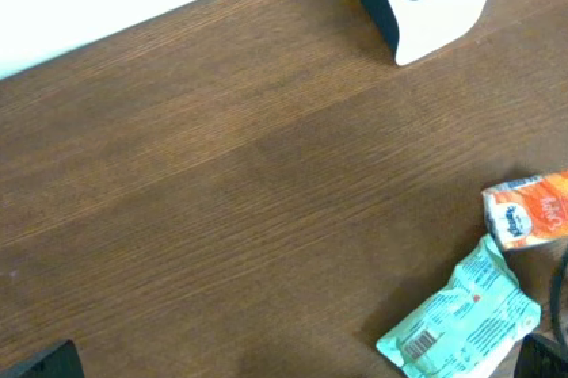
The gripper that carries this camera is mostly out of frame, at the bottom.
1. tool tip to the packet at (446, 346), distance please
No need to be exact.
11 inches
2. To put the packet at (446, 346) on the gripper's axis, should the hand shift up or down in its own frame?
down
